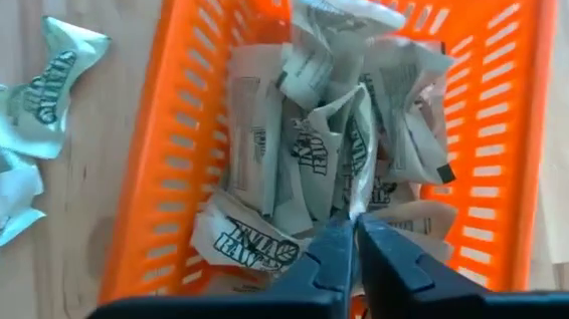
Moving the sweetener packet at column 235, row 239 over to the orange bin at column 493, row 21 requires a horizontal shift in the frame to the right.
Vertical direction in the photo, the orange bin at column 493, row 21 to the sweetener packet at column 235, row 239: down.
